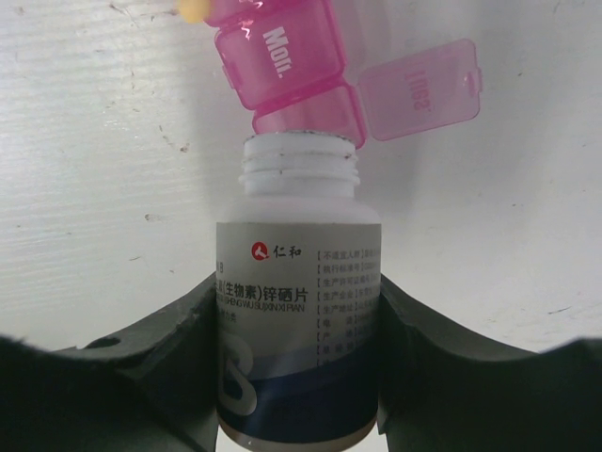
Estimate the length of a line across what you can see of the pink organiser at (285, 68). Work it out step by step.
Real size ≈ 8.8 cm
Edges: (221, 55), (479, 93)
Size in pixels = √((479 − 221)² + (93 − 55)²) = 261 px
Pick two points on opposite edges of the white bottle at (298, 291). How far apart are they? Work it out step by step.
Real size ≈ 4.6 cm
Edges: (217, 291), (378, 291)
Size in pixels = 378 − 217 = 161 px
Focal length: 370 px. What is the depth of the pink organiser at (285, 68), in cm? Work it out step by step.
Depth = focal length × real size ÷ size in pixels = 370 × 8.8 ÷ 261 = 12.5 cm
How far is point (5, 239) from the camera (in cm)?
18.8
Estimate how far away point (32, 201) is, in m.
0.175
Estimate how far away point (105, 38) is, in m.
0.136
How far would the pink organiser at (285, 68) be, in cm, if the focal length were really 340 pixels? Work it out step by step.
Depth = focal length × real size ÷ size in pixels = 340 × 8.8 ÷ 261 = 11.5 cm
